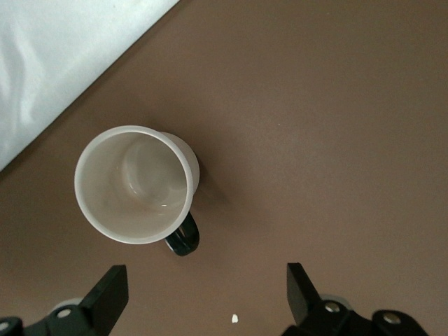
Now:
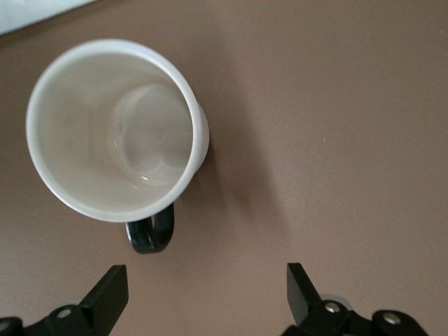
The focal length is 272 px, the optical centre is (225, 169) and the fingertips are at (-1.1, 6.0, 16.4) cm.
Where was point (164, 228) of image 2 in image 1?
[192, 233]
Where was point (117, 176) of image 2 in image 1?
[144, 211]
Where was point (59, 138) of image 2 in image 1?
[98, 201]
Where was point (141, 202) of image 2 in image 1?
[167, 223]
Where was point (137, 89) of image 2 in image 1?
[132, 146]
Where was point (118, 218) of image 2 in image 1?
[155, 238]
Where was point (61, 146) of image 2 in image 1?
[101, 206]
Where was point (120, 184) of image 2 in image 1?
[149, 216]
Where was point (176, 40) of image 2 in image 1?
[145, 100]
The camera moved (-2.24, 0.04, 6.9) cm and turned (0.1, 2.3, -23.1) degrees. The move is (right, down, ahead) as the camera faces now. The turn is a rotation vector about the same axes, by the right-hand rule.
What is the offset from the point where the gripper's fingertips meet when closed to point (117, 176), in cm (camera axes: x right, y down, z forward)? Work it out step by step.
In image 1: (144, 211)
Lens distortion: small
Without the rotation = (144, 211) rotated by (-0.1, -2.3, 23.1) degrees = (122, 174)
Parallax in x = 122 − 117 = 5 px, too small to triangulate
Depth ≈ 21.8 cm
Right of the camera = (x − centre x) × depth / focal length = (117 − 225) × 21.8 / 272 = -8.7 cm
Down from the camera = (y − centre y) × depth / focal length = (176 − 169) × 21.8 / 272 = 0.6 cm
Offset = (right, down, depth) − fingertips = (-8.7, 0.6, 21.8) − (-1.1, 6.0, 16.4) = (-7.6, -5.4, 5.4) cm
Between the fingers? no
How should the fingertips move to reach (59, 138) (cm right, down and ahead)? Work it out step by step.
In image 1: (98, 201)
Lens distortion: small
Without the rotation = (98, 201) rotated by (-0.1, -2.3, 23.1) degrees = (82, 146)
Parallax in x = 82 − 59 = 23 px
Pixels from centre = 82 − 225 = -143 px
Depth = (focal length × move right − pixels from centre × move ahead) / parallax = (272 × (-2.24) − (-143) × 6.9) / 23 = (-609.28 − (-986.7)) / 23 = 377.42 / 23 = 16.4 cm
Right of the camera = (x − centre x) × depth / focal length = (59 − 225) × 16.4 / 272 = -10.0 cm
Down from the camera = (y − centre y) × depth / focal length = (138 − 169) × 16.4 / 272 = -1.9 cm
Offset = (right, down, depth) − fingertips = (-10.0, -1.9, 16.4) − (-1.1, 6.0, 16.4) = (-8.9, -7.9, 0.0) cm
Between the fingers? no
